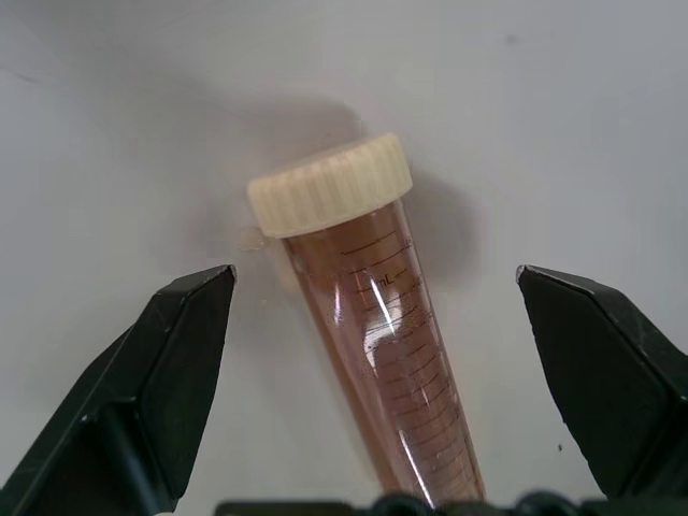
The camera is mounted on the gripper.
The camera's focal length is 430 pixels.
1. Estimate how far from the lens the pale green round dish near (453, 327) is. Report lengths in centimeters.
No pale green round dish in view
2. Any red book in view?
Nope
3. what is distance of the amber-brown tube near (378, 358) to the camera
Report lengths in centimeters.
Around 10 cm
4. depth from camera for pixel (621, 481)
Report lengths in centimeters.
Around 7 cm
